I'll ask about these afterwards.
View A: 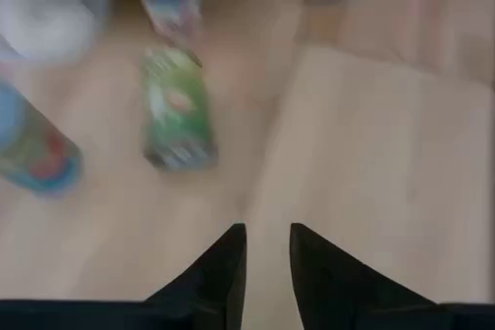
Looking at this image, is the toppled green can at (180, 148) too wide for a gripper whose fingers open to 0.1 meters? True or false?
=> false
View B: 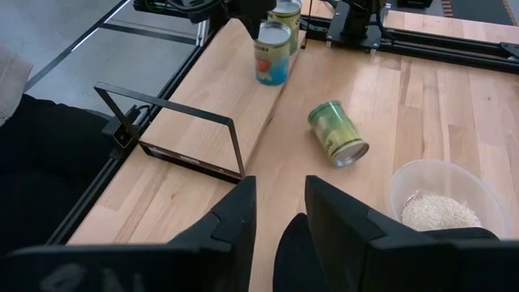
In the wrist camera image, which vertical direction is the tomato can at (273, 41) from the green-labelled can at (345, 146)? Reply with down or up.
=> up
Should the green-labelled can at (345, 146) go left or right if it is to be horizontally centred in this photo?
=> left
